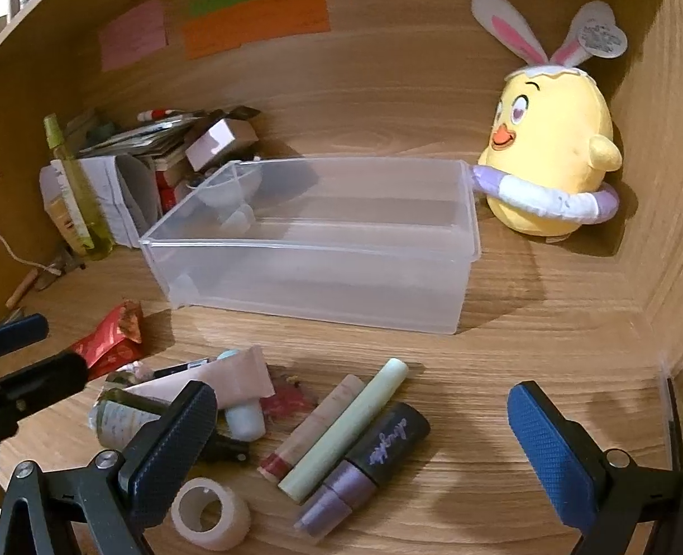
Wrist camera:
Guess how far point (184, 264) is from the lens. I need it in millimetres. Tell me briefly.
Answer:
Relative to the camera, point (184, 264) sits at a depth of 256 mm.
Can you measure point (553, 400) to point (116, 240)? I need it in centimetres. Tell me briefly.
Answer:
The real-world distance between point (553, 400) and point (116, 240) is approximately 52.8 cm.
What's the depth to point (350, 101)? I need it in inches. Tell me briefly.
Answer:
The depth of point (350, 101) is 15.5 in.
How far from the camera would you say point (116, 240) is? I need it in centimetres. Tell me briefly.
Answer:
The z-distance from the camera to point (116, 240) is 41.3 cm.
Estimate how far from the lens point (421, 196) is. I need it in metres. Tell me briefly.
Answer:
From the lens, point (421, 196) is about 0.336 m away.
